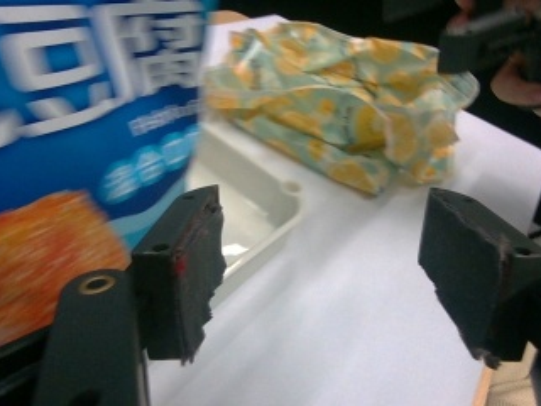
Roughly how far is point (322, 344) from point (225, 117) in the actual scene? 9.6 inches
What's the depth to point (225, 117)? 14.8 inches
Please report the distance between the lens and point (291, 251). 10.6 inches
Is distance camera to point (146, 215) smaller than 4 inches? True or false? false
